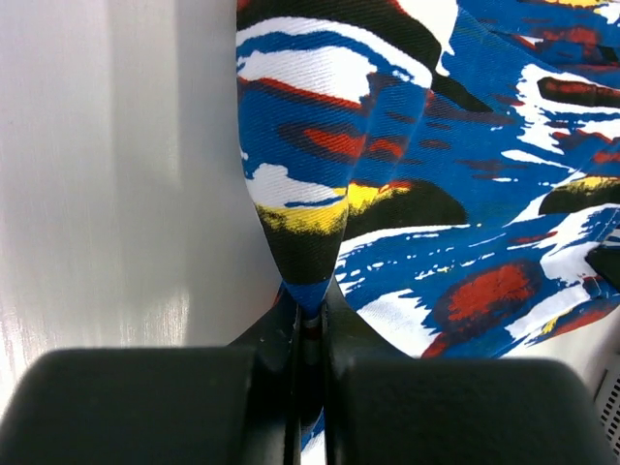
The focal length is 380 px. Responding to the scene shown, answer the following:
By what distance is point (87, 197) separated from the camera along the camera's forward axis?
0.109 metres

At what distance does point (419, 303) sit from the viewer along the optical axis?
200 mm

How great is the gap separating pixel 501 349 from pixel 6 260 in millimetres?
242

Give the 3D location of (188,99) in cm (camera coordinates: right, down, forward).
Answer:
(-3.9, -4.2, 11.7)

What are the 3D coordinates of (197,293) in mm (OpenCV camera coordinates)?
(-43, 22, 139)

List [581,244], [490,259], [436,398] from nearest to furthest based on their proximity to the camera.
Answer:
[436,398] < [490,259] < [581,244]

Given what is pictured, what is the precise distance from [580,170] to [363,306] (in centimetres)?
16.8

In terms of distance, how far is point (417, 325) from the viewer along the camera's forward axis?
0.660ft

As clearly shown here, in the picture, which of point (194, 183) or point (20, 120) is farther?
point (194, 183)

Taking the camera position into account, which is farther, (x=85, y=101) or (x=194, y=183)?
(x=194, y=183)

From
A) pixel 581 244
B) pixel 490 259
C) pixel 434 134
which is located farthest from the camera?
pixel 581 244

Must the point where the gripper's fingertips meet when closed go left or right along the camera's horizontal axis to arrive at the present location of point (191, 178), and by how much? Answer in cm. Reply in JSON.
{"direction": "left", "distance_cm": 3.9}

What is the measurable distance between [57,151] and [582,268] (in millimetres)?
331

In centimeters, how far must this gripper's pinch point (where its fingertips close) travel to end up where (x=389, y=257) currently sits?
4.8

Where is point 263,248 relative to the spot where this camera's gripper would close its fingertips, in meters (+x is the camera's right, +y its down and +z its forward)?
(-0.019, -0.013, 0.000)

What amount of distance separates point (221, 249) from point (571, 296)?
0.837 feet

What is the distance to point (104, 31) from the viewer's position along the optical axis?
0.100m

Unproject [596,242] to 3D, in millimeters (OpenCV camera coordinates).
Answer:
(213, 7, 284)

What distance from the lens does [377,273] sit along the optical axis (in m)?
0.178

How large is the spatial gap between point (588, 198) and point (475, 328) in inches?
4.81

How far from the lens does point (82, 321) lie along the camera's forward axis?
0.119m

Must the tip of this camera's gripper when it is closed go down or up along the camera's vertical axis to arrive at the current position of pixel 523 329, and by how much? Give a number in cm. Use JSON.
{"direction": "down", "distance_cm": 4.2}

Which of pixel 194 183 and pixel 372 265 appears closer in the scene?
pixel 194 183

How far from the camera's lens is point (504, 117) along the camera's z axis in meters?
0.185

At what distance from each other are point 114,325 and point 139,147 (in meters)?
0.059

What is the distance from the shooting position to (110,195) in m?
0.113

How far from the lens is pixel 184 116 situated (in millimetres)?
118
